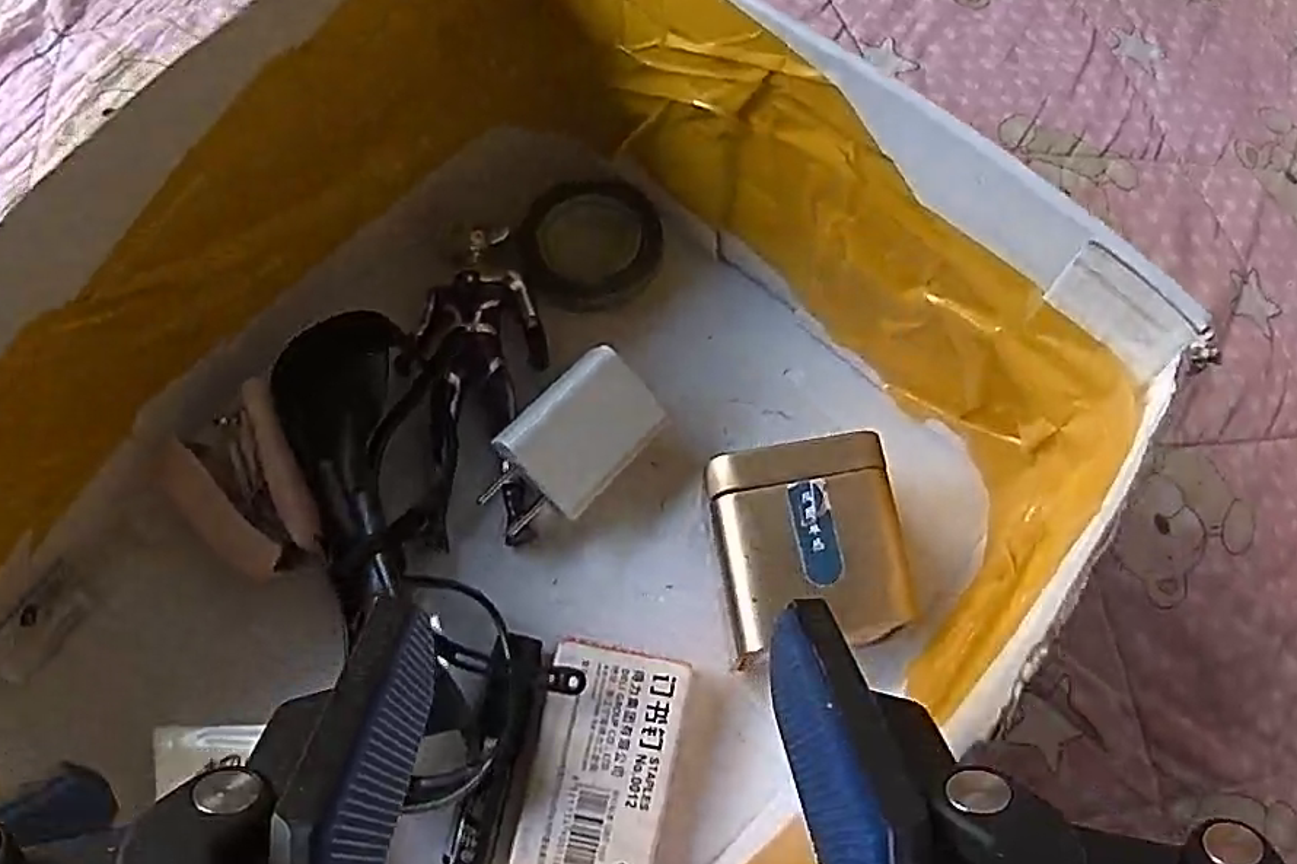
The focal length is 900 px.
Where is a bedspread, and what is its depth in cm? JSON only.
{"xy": [1256, 348], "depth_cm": 27.1}
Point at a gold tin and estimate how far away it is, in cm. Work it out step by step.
Pixel: (806, 538)
Edges: (721, 563), (900, 526)
Size in the image = √((900 − 721)² + (563 − 526)²) = 183 px
Real size ≈ 4.6 cm
Depth = focal length × real size ÷ size in the image = 900 × 4.6 ÷ 183 = 22.6 cm
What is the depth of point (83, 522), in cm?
26.3
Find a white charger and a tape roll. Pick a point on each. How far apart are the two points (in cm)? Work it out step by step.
White charger: pixel (586, 437), depth ≈ 25.4 cm
Tape roll: pixel (592, 248), depth ≈ 29.6 cm
Gap across the image ≈ 6.0 cm
Depth gap = 29.6 − 25.4 = 4.2 cm
Straight-line distance = √(gap across the image² + depth gap²) = √(6.0² + 4.2²) = 7.3 cm
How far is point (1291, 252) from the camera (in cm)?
28.5
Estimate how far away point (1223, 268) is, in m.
0.284
